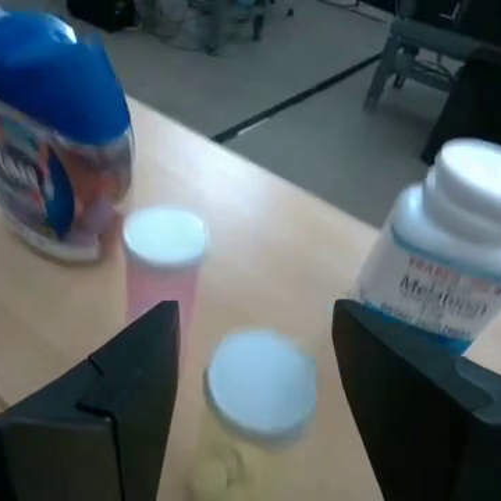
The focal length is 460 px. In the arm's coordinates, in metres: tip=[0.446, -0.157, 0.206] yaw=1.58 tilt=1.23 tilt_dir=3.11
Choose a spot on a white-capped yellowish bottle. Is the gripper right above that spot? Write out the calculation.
White-capped yellowish bottle: pixel (258, 379)
Going straight down, the gripper lands at: (265, 339)
Gap right in the picture ≈ -0.003 m
Gap up in the picture ≈ -0.011 m
Picture right, in the arm's axes = (cos(yaw), sin(yaw)) = (cos(1.58), sin(1.58)) = (-0.009, 1.000)
Picture up, in the arm's axes = (-sin(yaw), cos(yaw)) = (-1.000, -0.009)
Move = gap right × picture right + gap up × picture up = -0.003 × (-0.009, 1.000) + (-0.011) × (-1.000, -0.009) = (0.011, -0.003) m
Goal = tip + move = (0.446, -0.157) + (0.011, -0.003) = (0.457, -0.160) m
Length of the move = √(0.011² + (-0.003)²) = 0.011 m
Lined up (within 0.02 m)? 0.011 < 0.02, so yes
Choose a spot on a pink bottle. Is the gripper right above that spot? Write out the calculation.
Pink bottle: pixel (160, 251)
Going straight down, the gripper lands at: (265, 339)
Gap right in the picture ≈ -0.030 m
Gap up in the picture ≈ 0.028 m
Picture right, in the arm's axes = (cos(yaw), sin(yaw)) = (cos(1.58), sin(1.58)) = (-0.009, 1.000)
Picture up, in the arm's axes = (-sin(yaw), cos(yaw)) = (-1.000, -0.009)
Move = gap right × picture right + gap up × picture up = -0.030 × (-0.009, 1.000) + 0.028 × (-1.000, -0.009) = (-0.028, -0.030) m
Goal = tip + move = (0.446, -0.157) + (-0.028, -0.030) = (0.418, -0.187) m
Length of the move = √((-0.028)² + (-0.030)²) = 0.041 m
Lined up (within 0.02 m)? 0.041 ≥ 0.02, so no
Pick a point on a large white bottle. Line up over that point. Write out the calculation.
Large white bottle: pixel (457, 258)
Going straight down, the gripper lands at: (265, 339)
Gap right in the picture ≈ 0.070 m
Gap up in the picture ≈ 0.045 m
Picture right, in the arm's axes = (cos(yaw), sin(yaw)) = (cos(1.58), sin(1.58)) = (-0.009, 1.000)
Picture up, in the arm's axes = (-sin(yaw), cos(yaw)) = (-1.000, -0.009)
Move = gap right × picture right + gap up × picture up = 0.070 × (-0.009, 1.000) + 0.045 × (-1.000, -0.009) = (-0.046, 0.070) m
Goal = tip + move = (0.446, -0.157) + (-0.046, 0.070) = (0.400, -0.087) m
Length of the move = √((-0.046)² + 0.070²) = 0.084 m
Lined up before the move (within 0.02 m)? 0.084 ≥ 0.02, so no
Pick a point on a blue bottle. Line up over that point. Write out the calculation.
Blue bottle: pixel (49, 132)
Going straight down, the gripper lands at: (265, 339)
Gap right in the picture ≈ -0.073 m
Gap up in the picture ≈ 0.075 m
Picture right, in the arm's axes = (cos(yaw), sin(yaw)) = (cos(1.58), sin(1.58)) = (-0.009, 1.000)
Picture up, in the arm's axes = (-sin(yaw), cos(yaw)) = (-1.000, -0.009)
Move = gap right × picture right + gap up × picture up = -0.073 × (-0.009, 1.000) + 0.075 × (-1.000, -0.009) = (-0.074, -0.074) m
Goal = tip + move = (0.446, -0.157) + (-0.074, -0.074) = (0.372, -0.231) m
Length of the move = √((-0.074)² + (-0.074)²) = 0.105 m
Lined up before the move (within 0.02 m)? 0.105 ≥ 0.02, so no
